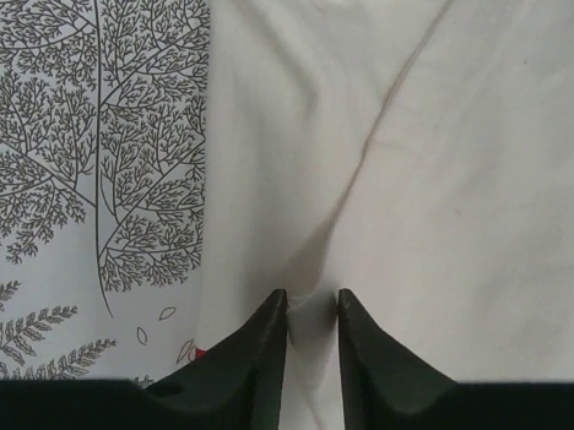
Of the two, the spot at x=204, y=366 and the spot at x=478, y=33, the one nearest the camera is the spot at x=204, y=366.
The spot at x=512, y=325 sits 17 cm from the camera.
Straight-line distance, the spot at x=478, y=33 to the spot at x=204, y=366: 15 cm.
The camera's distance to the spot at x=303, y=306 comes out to 15 cm.
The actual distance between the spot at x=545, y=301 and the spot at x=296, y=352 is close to 9 cm.
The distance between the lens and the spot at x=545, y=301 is 17 cm.
